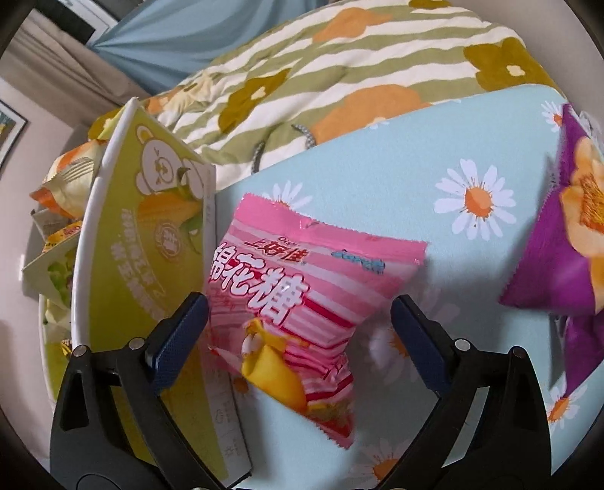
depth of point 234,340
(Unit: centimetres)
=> Somewhere near 9.4 centimetres.
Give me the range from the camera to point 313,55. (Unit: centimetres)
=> Point 313,55 sits about 50.2 centimetres away.
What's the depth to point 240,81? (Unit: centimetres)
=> 65.7 centimetres or so.
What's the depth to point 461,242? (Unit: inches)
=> Around 4.7 inches.
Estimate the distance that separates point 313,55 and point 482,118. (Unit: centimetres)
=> Straight line: 54.6 centimetres.
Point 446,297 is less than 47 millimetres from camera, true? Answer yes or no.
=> No.
